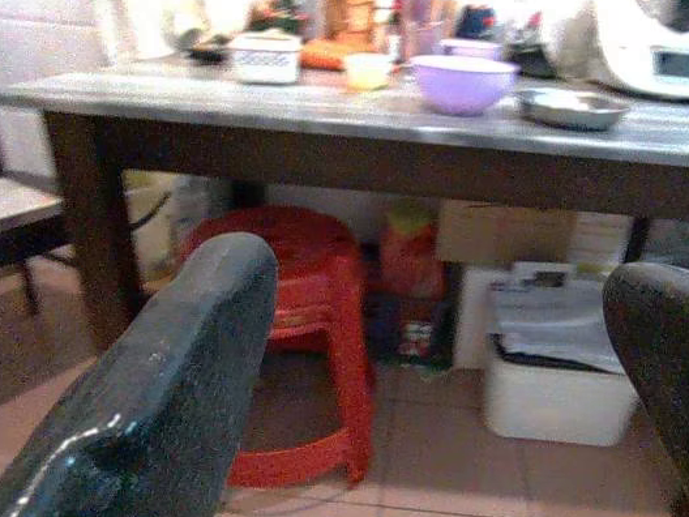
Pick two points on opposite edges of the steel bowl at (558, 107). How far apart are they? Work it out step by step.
True size ≈ 12.7 cm
Edge pixels: (521, 104), (622, 114)
Size in pixels = √((622 - 521)² + (114 - 104)²) = 101 px
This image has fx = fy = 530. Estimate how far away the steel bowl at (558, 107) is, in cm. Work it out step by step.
Depth = focal length × true size / size in pixels = 530 × 12.7 / 101 = 66.6 cm
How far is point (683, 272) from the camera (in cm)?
9.0
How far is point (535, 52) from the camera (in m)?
1.123
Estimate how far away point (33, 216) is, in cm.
95.3
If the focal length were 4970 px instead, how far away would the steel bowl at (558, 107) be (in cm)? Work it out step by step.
Depth = focal length × true size / size in pixels = 4970 × 12.7 / 101 = 624.9 cm
